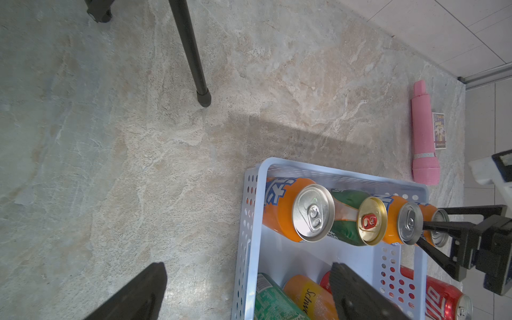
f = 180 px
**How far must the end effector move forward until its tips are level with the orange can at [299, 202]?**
7.8 centimetres

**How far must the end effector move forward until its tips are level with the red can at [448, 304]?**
10.6 centimetres

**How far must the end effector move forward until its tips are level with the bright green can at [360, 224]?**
9.1 centimetres

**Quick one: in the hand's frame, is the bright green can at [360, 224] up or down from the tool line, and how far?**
down 5.7 centimetres

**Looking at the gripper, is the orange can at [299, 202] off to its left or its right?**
right

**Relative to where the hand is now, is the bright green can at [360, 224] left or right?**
right

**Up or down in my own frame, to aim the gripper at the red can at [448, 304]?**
down

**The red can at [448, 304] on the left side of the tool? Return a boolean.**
false

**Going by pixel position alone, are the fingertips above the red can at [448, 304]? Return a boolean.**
true

